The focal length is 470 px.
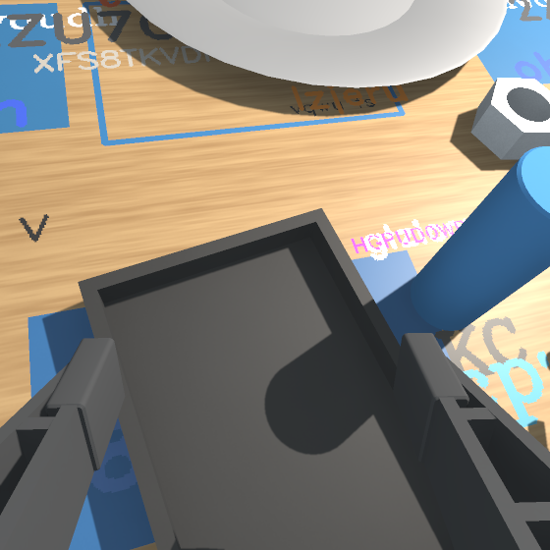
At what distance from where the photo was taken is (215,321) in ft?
0.597

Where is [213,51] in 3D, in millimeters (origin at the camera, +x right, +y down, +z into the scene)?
(-31, -112, 235)

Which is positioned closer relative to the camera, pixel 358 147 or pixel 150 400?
pixel 150 400

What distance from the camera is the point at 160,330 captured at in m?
0.177

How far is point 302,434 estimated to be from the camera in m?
0.167

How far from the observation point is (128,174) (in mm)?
212

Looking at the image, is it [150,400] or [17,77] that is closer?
[150,400]

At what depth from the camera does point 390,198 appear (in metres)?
0.226

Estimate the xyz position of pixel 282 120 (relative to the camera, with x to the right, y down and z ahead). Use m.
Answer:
(0.004, -0.080, 0.240)

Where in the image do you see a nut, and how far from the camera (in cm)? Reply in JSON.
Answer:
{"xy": [507, 125], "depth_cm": 23.6}

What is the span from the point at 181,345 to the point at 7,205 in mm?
97

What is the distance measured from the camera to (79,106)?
0.226m

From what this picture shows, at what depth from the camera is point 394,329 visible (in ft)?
0.638

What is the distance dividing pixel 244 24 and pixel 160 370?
7.74 inches

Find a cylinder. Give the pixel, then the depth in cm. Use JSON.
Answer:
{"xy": [490, 248], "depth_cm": 14.9}

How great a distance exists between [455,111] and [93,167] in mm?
195

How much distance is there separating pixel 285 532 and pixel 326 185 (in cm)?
14.8

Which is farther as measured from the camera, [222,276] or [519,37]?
[519,37]

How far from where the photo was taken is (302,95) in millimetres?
251

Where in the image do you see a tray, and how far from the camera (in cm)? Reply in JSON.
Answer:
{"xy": [264, 397], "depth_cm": 17.1}
